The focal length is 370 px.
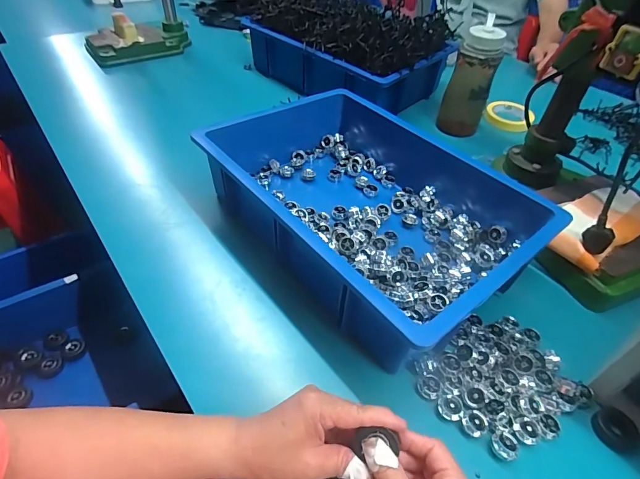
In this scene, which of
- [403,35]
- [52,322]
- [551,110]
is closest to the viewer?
[551,110]

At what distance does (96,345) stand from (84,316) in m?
0.069

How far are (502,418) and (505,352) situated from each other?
75 mm

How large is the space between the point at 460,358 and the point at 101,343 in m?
0.685

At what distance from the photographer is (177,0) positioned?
1525mm

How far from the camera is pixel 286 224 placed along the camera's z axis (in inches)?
16.95

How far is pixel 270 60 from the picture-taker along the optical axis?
3.242ft

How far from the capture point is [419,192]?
2.026 ft

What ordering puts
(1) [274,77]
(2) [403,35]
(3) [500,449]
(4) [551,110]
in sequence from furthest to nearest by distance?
(1) [274,77]
(2) [403,35]
(4) [551,110]
(3) [500,449]

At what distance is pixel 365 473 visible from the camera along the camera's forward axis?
31.1 cm

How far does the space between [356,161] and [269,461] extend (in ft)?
1.730

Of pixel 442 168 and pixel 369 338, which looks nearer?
pixel 369 338

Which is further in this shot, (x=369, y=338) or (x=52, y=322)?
(x=52, y=322)

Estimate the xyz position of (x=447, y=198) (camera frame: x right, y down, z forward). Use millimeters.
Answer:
(218, -70, 636)

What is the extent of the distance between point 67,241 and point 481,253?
125.3cm

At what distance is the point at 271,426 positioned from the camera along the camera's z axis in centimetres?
31.0

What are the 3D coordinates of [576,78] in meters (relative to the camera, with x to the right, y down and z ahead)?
(0.380, -0.240, 0.553)

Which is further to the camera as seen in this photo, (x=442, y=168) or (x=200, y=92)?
(x=200, y=92)

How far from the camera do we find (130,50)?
1075 millimetres

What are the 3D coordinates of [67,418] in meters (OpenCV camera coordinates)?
(-0.214, 0.151, 0.316)

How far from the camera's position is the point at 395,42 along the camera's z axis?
826 mm

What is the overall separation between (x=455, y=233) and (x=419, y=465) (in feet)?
1.137

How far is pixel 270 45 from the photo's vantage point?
958 mm
